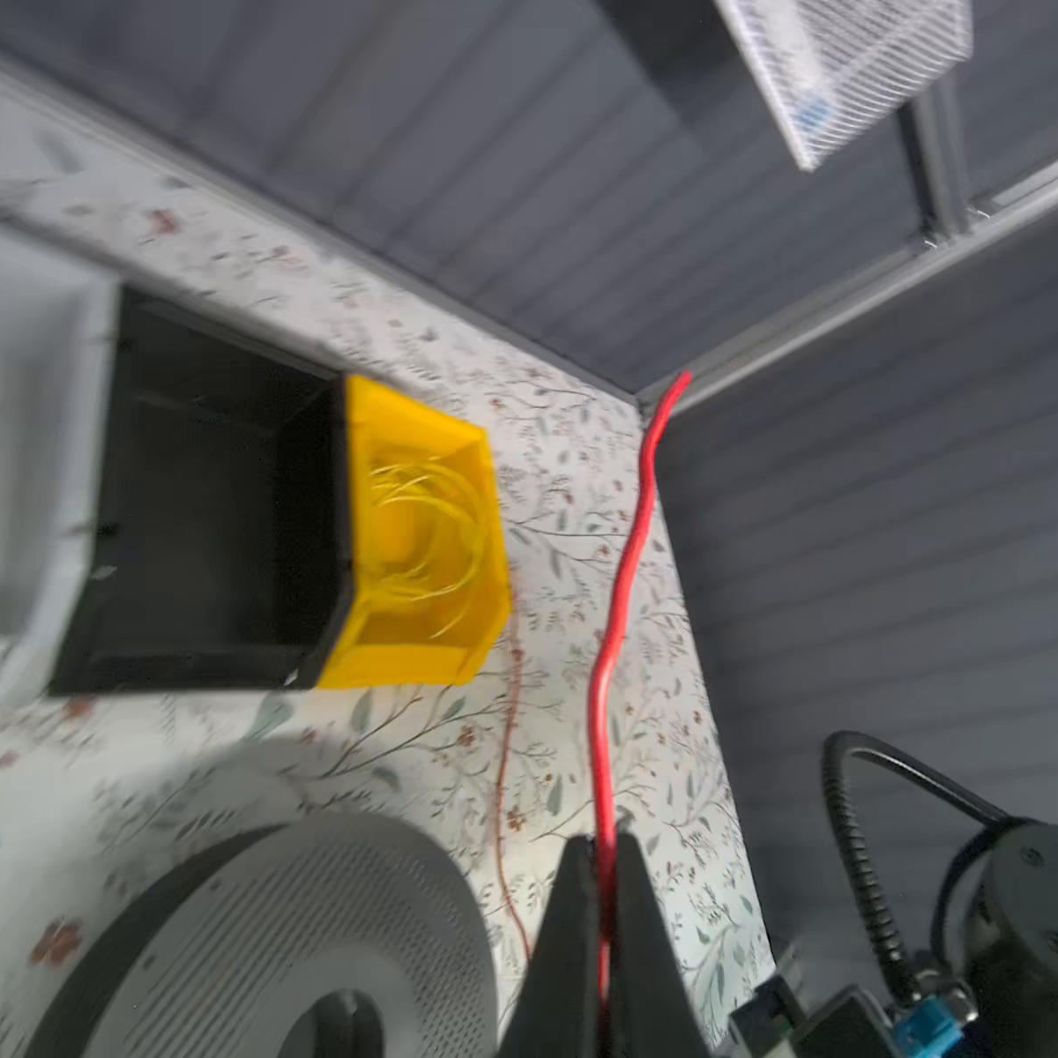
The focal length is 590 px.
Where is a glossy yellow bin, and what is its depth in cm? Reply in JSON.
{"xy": [394, 438], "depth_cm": 43.6}
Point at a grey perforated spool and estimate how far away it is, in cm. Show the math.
Pixel: (341, 905)
Edge pixels: (151, 936), (485, 936)
Size in the image = 485 - 151 = 334 px
True size ≈ 16.9 cm
Depth = focal length × true size / size in the image = 590 × 16.9 / 334 = 29.9 cm
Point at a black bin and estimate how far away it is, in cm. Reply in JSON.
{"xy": [218, 589], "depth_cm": 35.0}
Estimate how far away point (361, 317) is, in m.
0.512
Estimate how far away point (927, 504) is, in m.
0.717
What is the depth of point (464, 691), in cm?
47.4
